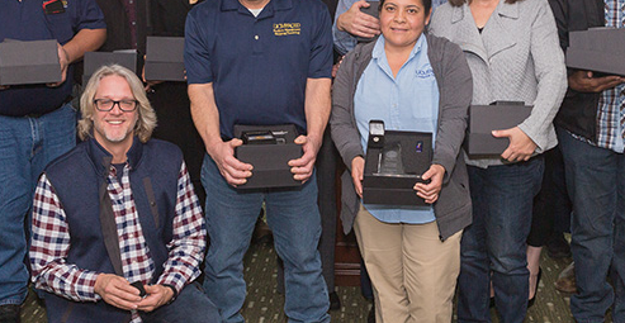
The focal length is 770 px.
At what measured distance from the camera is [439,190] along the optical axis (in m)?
2.39

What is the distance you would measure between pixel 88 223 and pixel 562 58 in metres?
1.62

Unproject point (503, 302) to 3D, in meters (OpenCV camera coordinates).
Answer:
(0.69, 0.51, 2.78)

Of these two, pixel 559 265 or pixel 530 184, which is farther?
pixel 559 265

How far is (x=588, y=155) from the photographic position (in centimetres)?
271

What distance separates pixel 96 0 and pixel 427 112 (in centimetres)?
178

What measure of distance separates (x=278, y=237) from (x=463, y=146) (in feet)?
2.51

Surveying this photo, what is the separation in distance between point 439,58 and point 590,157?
727 millimetres

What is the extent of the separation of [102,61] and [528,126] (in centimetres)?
157

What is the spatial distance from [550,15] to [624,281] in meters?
1.08

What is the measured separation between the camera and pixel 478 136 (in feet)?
7.92

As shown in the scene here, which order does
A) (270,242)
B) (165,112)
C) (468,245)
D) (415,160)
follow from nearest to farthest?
(415,160)
(468,245)
(165,112)
(270,242)

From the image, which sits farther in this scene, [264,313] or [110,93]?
[264,313]

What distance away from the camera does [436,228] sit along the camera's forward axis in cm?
249

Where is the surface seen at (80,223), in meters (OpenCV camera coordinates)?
(-0.73, 0.19, 2.46)

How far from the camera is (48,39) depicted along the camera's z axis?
2990mm

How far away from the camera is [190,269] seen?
2.55 metres

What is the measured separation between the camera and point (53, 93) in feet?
10.4

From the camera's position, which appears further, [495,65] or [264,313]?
[264,313]

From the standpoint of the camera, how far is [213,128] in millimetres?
2633

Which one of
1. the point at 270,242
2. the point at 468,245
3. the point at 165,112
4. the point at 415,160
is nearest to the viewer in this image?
the point at 415,160

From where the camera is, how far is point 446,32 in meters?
2.57

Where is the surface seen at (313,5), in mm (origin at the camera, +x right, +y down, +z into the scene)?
(5, -547, 2655)
